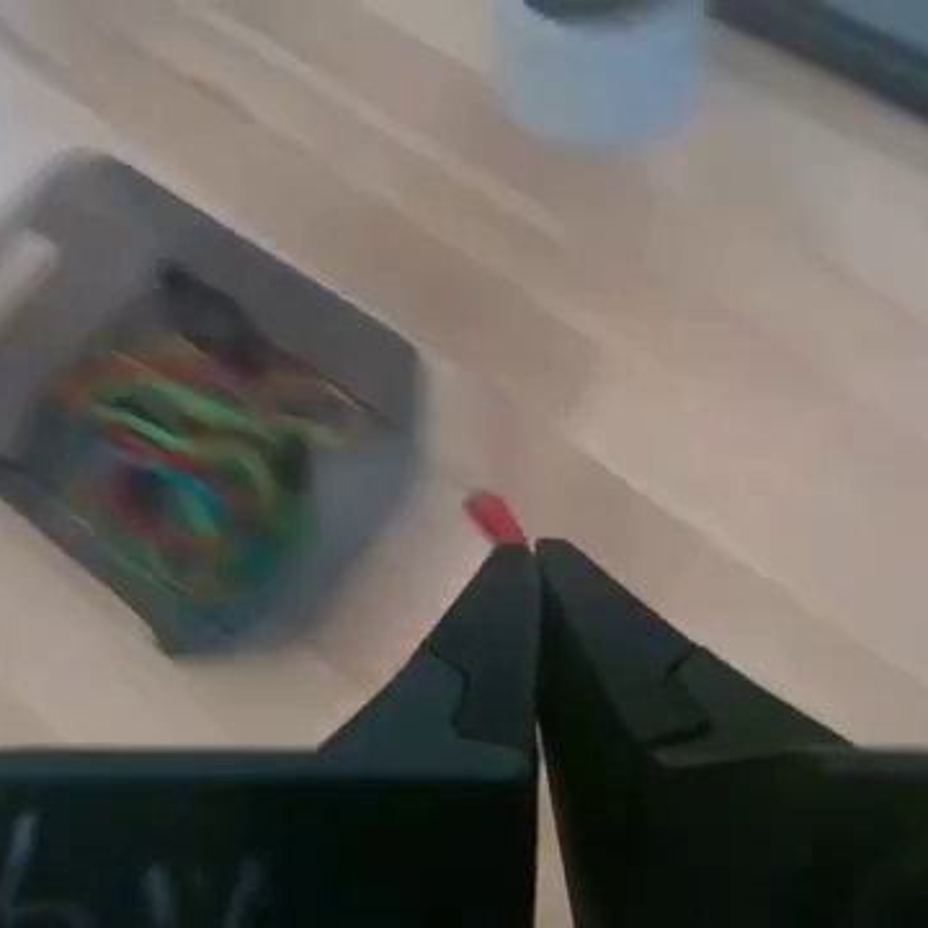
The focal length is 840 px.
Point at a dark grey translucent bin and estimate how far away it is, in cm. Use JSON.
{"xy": [37, 300], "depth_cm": 36.8}
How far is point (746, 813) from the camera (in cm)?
4.6
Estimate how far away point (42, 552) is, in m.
0.378
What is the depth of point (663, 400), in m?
0.378
